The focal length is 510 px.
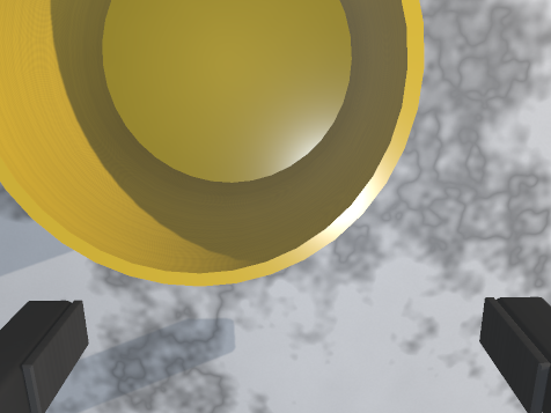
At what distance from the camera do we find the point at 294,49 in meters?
0.163

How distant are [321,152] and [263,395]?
0.108 meters

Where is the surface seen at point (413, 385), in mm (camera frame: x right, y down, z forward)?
(56, 73, 206)

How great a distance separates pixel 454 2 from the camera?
0.163 metres

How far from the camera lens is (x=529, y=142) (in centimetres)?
17.6

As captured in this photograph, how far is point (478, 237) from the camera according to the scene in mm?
186

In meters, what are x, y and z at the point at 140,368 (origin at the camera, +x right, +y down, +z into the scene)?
(-0.055, 0.066, 0.204)

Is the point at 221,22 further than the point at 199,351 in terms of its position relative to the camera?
No

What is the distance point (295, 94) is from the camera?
0.549ft

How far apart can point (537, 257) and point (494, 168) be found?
0.129 ft

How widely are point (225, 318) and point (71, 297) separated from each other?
0.198 ft

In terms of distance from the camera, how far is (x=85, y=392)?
0.683 feet

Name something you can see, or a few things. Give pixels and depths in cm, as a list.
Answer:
- mug (195, 118): 17.0 cm

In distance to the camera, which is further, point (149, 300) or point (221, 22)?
point (149, 300)

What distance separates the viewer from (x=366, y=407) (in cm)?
20.9

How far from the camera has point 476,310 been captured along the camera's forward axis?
0.195m

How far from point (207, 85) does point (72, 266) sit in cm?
8.7
